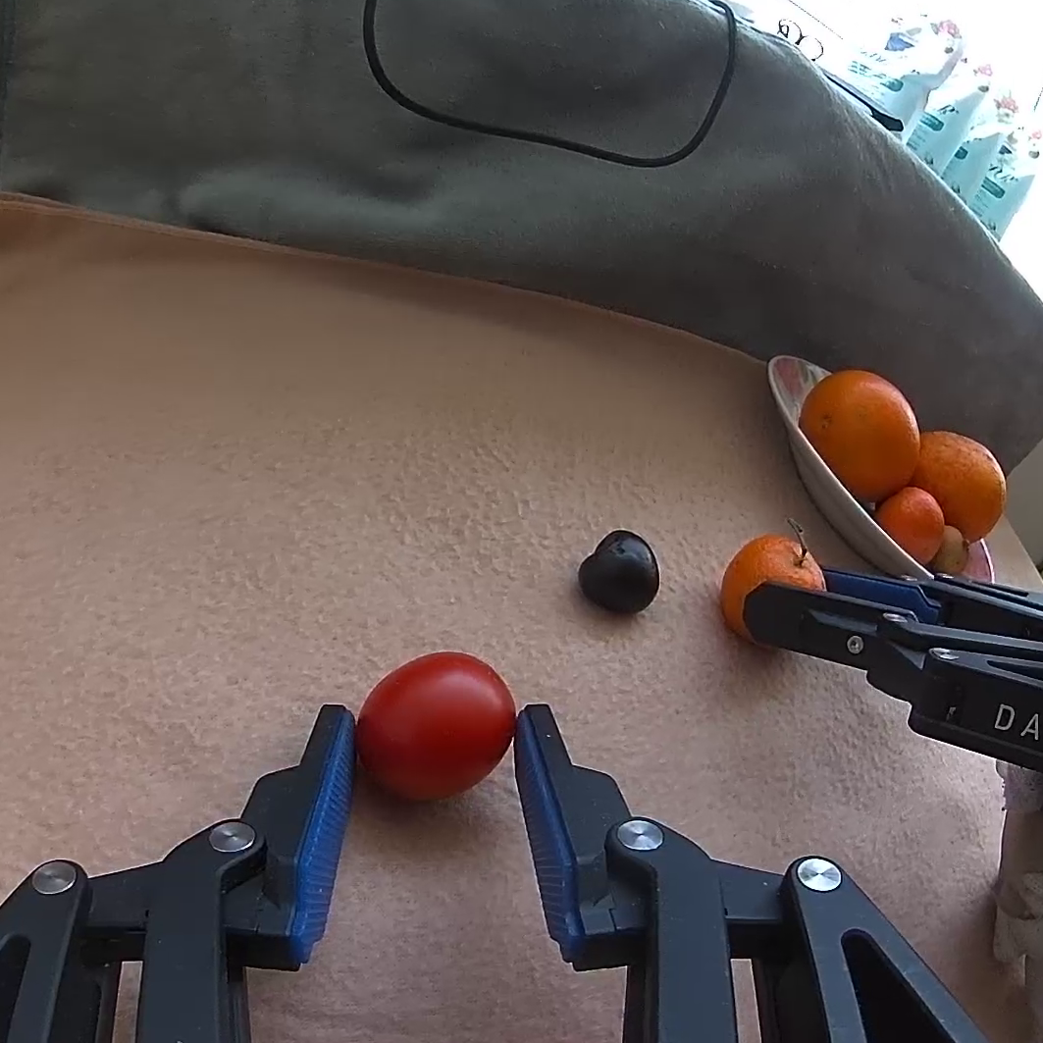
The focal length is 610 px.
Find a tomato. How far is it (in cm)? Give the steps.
Position in the image: (434, 727)
Endpoints: (373, 777), (497, 674)
Span in pixels = √((497 - 373)² + (777 - 674)²) = 161 px
True span ≈ 3.1 cm
Distance = focal length × true span / span in pixels = 610 × 3.1 / 161 = 11.7 cm
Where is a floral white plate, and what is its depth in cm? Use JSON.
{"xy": [793, 377], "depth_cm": 29.0}
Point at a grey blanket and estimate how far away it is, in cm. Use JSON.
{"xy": [259, 102], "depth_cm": 19.4}
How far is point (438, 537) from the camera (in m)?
0.171
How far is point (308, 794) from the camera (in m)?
0.087
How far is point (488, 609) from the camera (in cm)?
16.0
